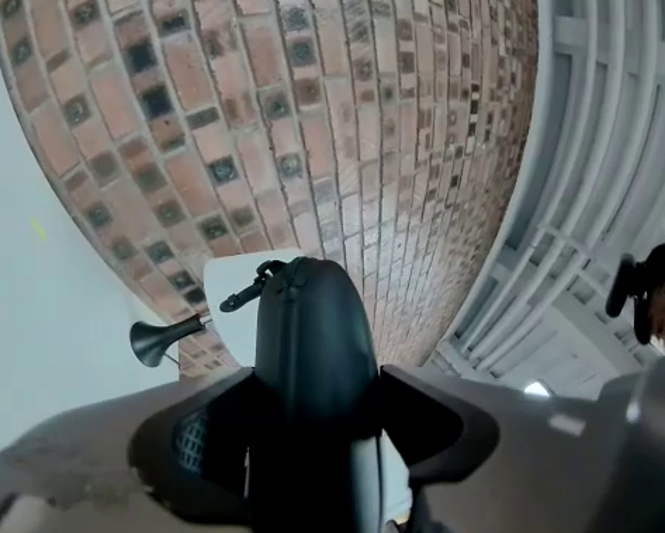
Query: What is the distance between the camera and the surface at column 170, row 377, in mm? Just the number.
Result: 351
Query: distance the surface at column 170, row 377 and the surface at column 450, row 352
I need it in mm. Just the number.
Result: 2576
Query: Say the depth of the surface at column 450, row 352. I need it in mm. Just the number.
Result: 2173
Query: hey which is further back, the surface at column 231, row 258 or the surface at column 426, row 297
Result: surface at column 426, row 297
